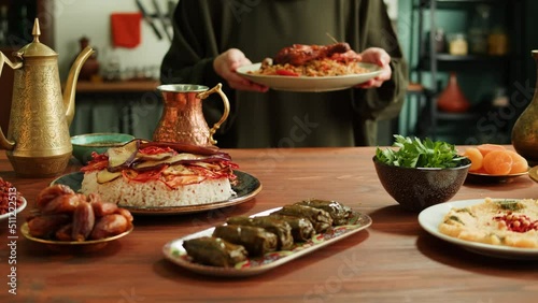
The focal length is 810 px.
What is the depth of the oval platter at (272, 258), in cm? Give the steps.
Edges: (184, 268), (362, 212)
Physical span ~ 30.2 cm
Span in pixels = sqrt((362 - 184)**2 + (268 - 212)**2) = 187 px
Distance from the camera = focal length * physical span / span in pixels = 810 * 30.2 / 187 = 130.8 cm
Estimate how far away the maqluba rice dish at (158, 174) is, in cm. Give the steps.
Edges: (83, 175), (234, 175)
Physical span ~ 29.9 cm
Span in pixels = 234 - 83 = 151 px
Distance from the camera = focal length * physical span / span in pixels = 810 * 29.9 / 151 = 160.4 cm
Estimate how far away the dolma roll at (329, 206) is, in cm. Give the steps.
Edges: (301, 201), (346, 223)
Physical span ~ 9.4 cm
Span in pixels = sqrt((346 - 301)**2 + (223 - 201)**2) = 50 px
Distance from the camera = focal length * physical span / span in pixels = 810 * 9.4 / 50 = 152.3 cm
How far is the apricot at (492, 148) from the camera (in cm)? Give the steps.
Edges: (479, 151), (502, 145)
Physical span ~ 5.9 cm
Span in pixels = sqrt((502 - 479)**2 + (151 - 145)**2) = 24 px
Distance from the camera = focal length * physical span / span in pixels = 810 * 5.9 / 24 = 199.1 cm
